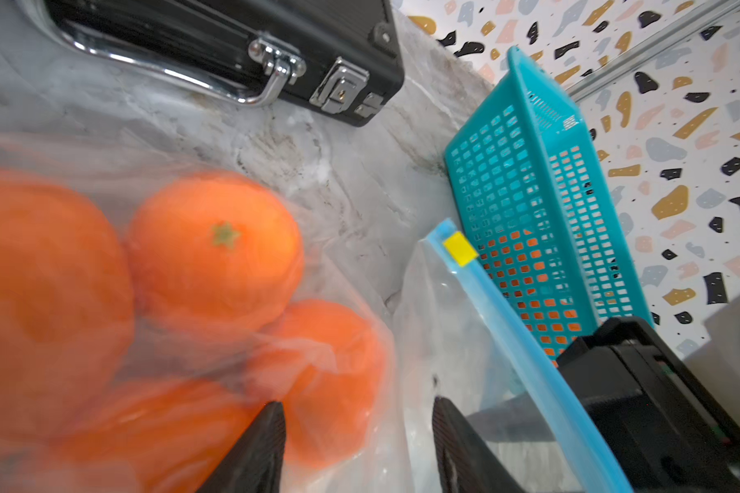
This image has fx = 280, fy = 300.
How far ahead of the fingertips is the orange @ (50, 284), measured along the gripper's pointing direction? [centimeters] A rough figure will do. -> 1 cm.
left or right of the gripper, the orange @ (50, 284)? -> I'd say left.
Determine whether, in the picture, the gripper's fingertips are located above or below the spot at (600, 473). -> The gripper's fingertips appear above the spot at (600, 473) in the picture.
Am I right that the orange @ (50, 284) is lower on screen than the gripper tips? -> No.
